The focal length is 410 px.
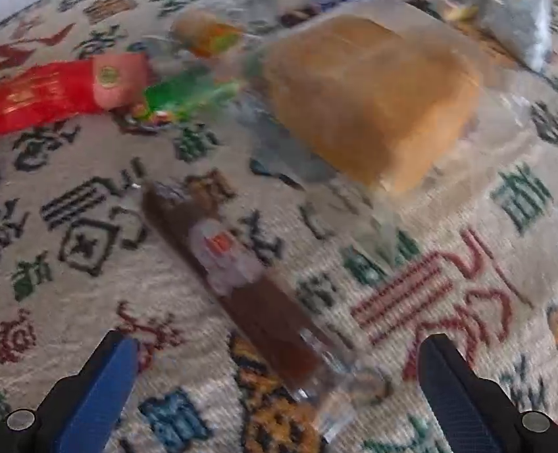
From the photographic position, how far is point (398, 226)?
6.47 inches

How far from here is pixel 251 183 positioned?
175 mm

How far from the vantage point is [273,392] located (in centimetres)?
13.5

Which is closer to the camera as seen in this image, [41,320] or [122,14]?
[41,320]

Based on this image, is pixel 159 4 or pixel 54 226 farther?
pixel 159 4

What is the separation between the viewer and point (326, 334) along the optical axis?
144mm

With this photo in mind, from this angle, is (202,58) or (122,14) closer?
(202,58)

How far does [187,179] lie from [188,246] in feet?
0.148

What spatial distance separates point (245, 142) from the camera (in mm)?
186

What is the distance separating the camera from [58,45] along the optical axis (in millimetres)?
232

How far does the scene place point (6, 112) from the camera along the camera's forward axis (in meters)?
0.168

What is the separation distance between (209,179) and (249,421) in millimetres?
102

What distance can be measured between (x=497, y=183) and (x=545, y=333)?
0.075 m

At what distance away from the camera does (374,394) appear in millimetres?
133

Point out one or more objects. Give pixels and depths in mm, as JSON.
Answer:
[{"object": "red packet", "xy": [43, 101], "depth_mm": 173}, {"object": "brown wrapped bar", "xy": [240, 285], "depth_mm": 137}, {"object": "bread loaf", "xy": [372, 95], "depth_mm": 134}]

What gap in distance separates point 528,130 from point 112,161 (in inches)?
8.68

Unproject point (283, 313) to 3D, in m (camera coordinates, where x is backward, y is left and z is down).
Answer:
(-0.134, -0.002, 0.029)

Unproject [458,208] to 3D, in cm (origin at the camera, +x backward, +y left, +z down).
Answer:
(-16.9, -8.0, -0.8)
